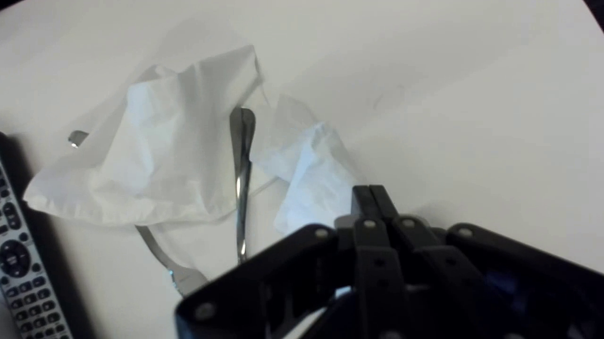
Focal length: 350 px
camera-to-pixel column 72, row 158 distance: 0.235 m.
camera-to-crumpled white paper napkin at column 312, row 191 distance: 0.190 m.
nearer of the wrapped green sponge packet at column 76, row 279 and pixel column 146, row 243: No wrapped green sponge packet in view.
